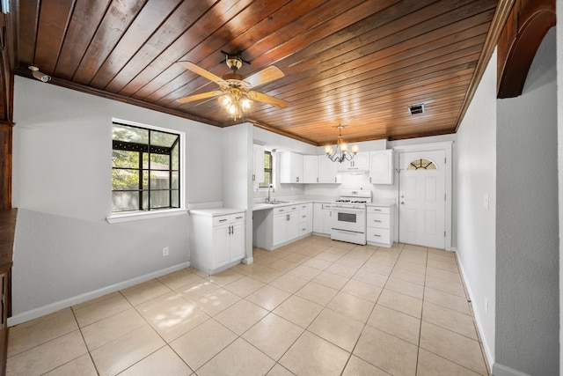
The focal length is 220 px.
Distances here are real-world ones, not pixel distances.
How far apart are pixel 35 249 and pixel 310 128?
417cm

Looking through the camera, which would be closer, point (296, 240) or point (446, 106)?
point (446, 106)

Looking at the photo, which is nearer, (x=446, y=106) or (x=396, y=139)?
(x=446, y=106)

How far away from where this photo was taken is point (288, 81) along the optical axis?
7.74ft

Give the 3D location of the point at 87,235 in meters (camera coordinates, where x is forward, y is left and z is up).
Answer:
(2.60, 2.27, -0.56)

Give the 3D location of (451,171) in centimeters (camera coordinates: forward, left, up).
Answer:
(446, -342, 34)

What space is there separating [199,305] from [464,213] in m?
3.70

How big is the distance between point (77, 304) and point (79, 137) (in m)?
1.88

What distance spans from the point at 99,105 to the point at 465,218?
4969 millimetres

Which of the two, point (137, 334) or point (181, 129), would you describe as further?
point (181, 129)

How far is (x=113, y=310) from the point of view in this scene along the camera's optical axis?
7.84 feet

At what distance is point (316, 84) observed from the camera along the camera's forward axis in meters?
2.45

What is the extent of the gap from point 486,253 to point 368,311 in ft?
4.04

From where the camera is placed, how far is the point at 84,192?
258 cm

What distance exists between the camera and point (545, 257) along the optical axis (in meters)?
1.42

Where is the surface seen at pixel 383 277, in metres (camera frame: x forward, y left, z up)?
(3.21, -1.47, -1.30)

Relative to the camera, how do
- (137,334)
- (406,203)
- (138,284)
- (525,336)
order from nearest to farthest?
(525,336), (137,334), (138,284), (406,203)

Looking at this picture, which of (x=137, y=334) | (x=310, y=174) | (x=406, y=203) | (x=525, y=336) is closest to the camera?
(x=525, y=336)

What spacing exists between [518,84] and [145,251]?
4.10 m

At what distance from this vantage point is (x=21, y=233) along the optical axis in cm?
219

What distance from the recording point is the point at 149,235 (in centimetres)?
313

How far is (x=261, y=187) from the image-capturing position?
5.30 metres

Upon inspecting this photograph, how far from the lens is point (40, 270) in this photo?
230 cm
